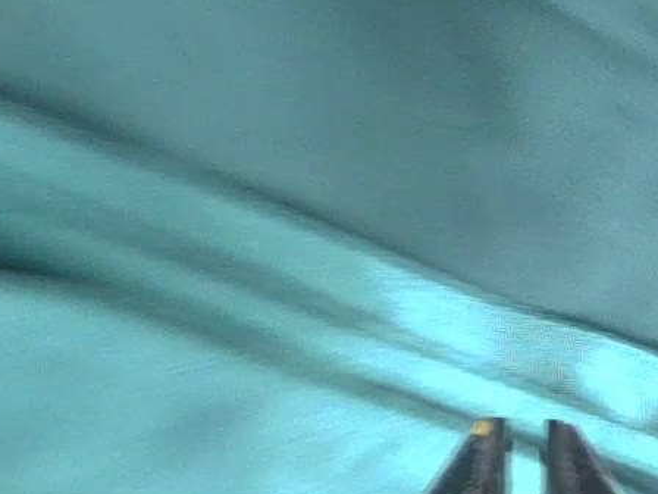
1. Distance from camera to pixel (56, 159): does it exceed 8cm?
yes
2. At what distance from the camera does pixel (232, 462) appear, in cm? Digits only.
18.7
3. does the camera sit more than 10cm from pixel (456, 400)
yes
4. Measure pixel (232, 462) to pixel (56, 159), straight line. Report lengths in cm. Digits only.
6.5
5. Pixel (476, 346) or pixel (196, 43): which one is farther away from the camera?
pixel (476, 346)
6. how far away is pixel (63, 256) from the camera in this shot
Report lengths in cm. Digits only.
16.7
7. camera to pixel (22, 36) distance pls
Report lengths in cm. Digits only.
15.2
